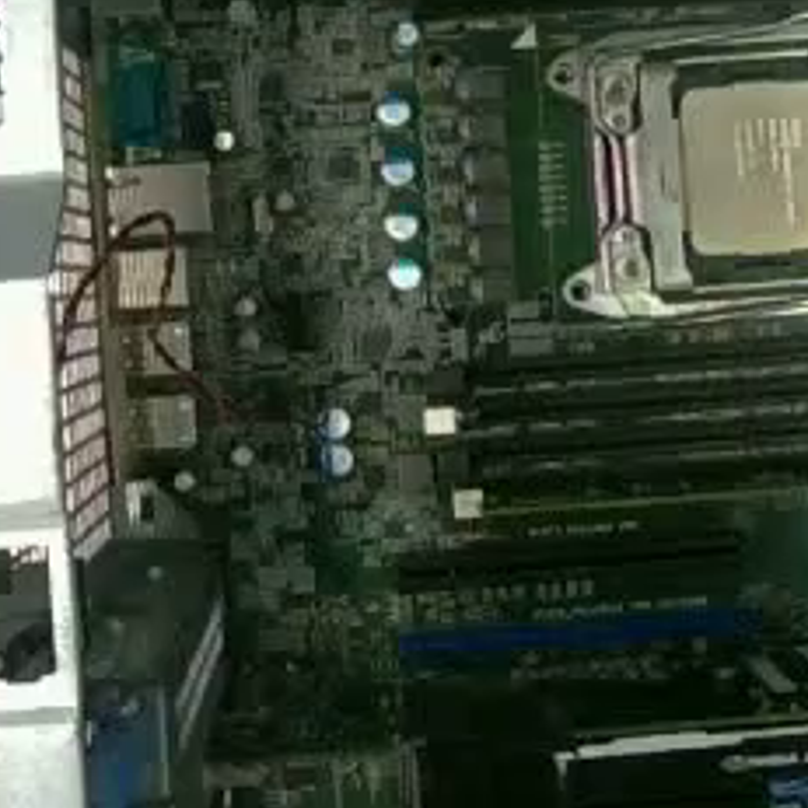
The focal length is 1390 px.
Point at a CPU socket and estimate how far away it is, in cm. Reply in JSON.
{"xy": [753, 148], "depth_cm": 35.3}
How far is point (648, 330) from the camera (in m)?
0.357
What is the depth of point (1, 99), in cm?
22.3
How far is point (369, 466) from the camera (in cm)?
35.5
